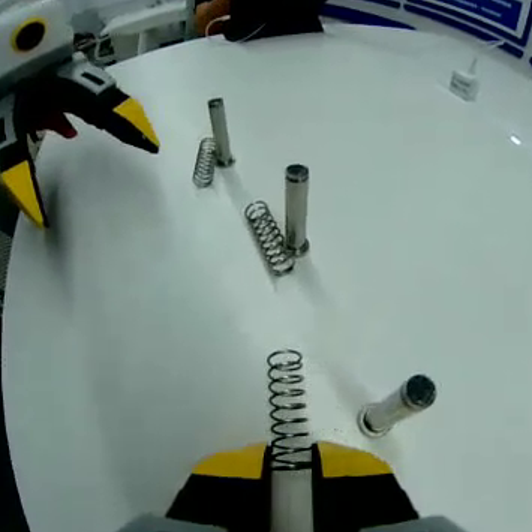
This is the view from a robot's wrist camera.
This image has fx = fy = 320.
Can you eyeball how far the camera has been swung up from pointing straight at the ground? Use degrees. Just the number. 37
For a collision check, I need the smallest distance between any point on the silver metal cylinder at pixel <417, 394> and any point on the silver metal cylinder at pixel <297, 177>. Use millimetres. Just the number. 94
